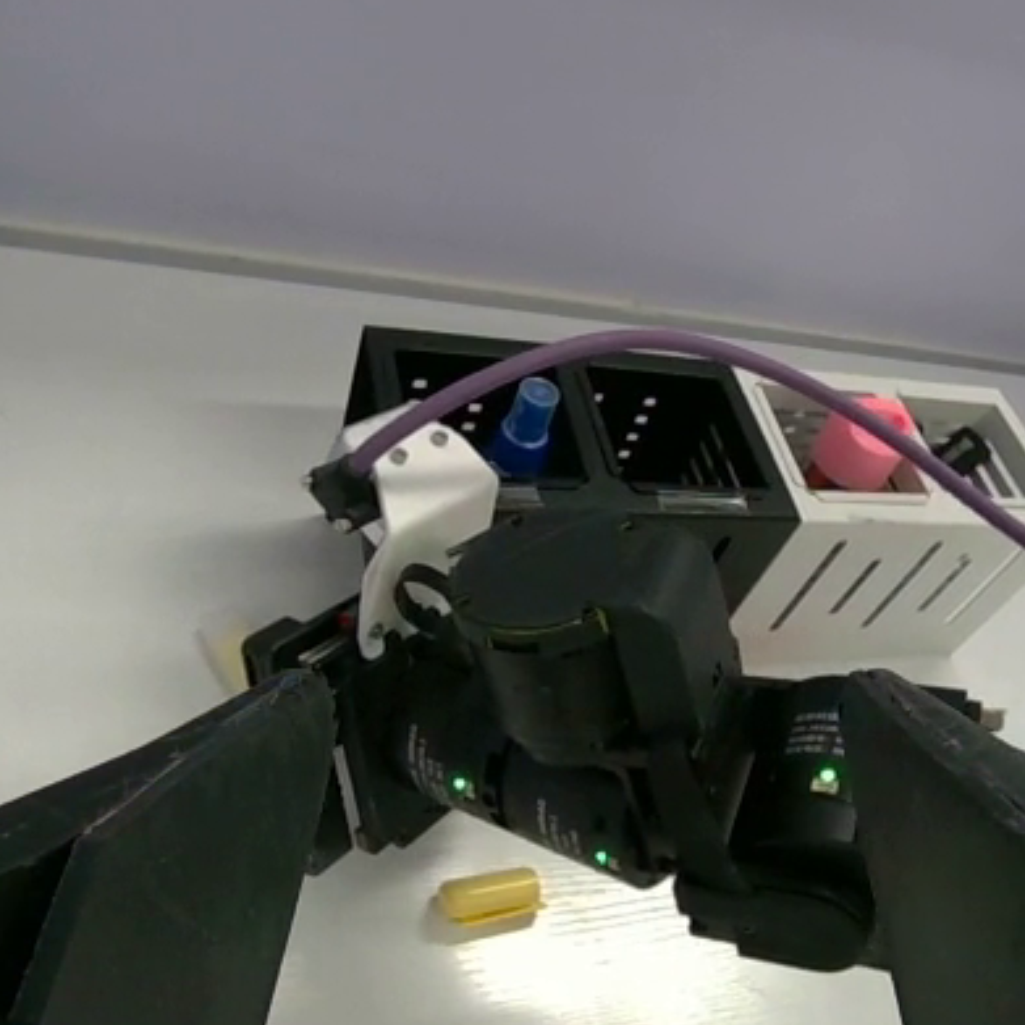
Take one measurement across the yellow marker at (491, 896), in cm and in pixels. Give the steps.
True span ≈ 4.2 cm
Edge pixels: (438, 907), (539, 888)
Span in pixels = sqrt((539 - 438)^2 + (907 - 888)^2) = 103 px
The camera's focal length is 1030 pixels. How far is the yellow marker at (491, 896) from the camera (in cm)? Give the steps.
Depth = focal length * true span / span in pixels = 1030 * 4.2 / 103 = 42.0 cm
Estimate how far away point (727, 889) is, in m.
0.284
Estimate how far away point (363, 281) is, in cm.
68.6
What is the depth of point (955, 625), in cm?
60.5
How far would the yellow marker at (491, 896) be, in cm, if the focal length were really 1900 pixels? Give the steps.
Depth = focal length * true span / span in pixels = 1900 * 4.2 / 103 = 77.5 cm
